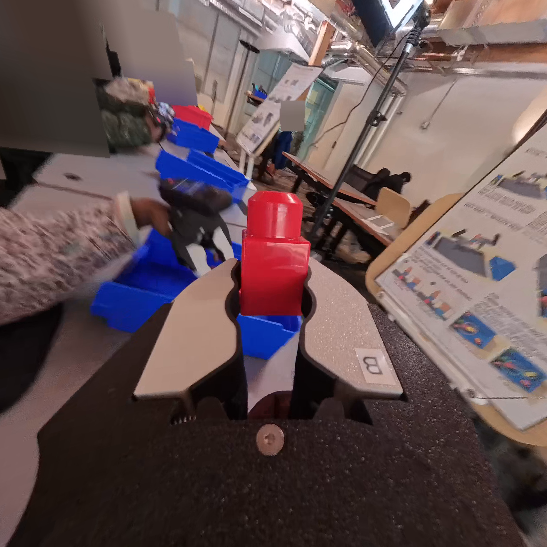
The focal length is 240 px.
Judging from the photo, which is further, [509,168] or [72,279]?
[509,168]

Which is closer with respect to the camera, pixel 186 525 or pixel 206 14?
pixel 186 525

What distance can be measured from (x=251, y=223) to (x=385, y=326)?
0.07 meters

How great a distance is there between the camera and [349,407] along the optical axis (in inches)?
2.53

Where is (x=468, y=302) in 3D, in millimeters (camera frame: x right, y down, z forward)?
(297, 45, 359)

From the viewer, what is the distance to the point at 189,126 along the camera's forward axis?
1442mm

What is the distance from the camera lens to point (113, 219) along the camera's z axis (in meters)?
0.35

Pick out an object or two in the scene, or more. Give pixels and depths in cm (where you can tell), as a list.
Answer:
- red block (273, 275): 11.1 cm
- grey table (83, 342): 32.4 cm
- instruction board (480, 293): 35.2 cm
- light stand (358, 146): 75.4 cm
- red bin (193, 114)

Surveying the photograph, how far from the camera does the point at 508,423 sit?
0.976 ft

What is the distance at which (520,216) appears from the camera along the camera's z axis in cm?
34.6

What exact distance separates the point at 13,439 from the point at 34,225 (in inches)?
9.76

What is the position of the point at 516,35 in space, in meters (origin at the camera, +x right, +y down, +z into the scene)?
(2.457, -2.397, 2.417)

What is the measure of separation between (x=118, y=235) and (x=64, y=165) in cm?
52.9

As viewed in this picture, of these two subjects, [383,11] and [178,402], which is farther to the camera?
[383,11]

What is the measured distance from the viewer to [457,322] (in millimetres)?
361

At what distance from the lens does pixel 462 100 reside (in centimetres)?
411.9

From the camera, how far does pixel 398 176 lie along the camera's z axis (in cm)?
395.6

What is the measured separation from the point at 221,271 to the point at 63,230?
341 mm
